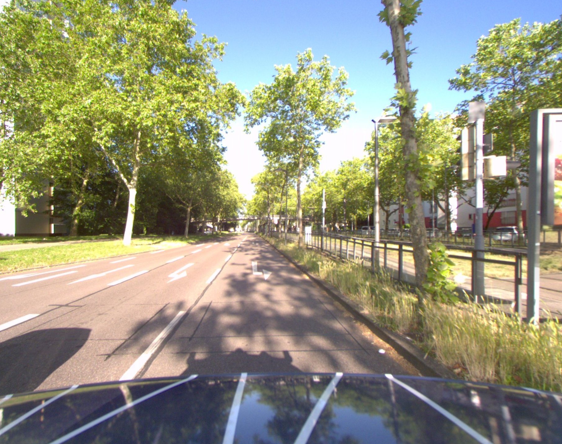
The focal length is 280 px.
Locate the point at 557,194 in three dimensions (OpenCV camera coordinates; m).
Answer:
(3.01, -0.30, 3.60)

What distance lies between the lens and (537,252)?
3666 mm

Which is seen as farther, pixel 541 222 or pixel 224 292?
pixel 224 292

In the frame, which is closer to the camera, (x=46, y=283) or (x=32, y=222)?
(x=46, y=283)

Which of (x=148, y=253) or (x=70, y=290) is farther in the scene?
(x=148, y=253)

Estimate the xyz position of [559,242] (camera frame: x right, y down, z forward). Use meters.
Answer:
(3.08, 0.24, 3.64)

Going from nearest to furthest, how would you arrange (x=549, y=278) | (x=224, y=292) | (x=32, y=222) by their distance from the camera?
(x=549, y=278) → (x=224, y=292) → (x=32, y=222)

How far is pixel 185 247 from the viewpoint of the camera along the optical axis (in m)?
26.7

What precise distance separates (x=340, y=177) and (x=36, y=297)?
1551 inches

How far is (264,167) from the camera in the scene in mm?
27736

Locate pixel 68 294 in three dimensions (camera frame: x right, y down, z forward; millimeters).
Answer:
(-6050, 2049, 7110)

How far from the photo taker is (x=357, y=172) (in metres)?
42.1

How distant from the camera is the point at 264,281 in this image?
8.95 m

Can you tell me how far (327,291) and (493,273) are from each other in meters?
3.30

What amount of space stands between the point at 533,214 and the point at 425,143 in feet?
5.51

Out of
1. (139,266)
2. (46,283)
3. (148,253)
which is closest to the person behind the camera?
(46,283)

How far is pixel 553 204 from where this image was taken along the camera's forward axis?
11.8 ft

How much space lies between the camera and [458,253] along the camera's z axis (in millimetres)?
16995

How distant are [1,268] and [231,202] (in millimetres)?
45979

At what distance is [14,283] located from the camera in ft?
27.9

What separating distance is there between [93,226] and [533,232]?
39894 millimetres

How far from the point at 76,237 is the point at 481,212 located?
33.8 meters

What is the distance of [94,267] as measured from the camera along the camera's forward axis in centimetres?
1243
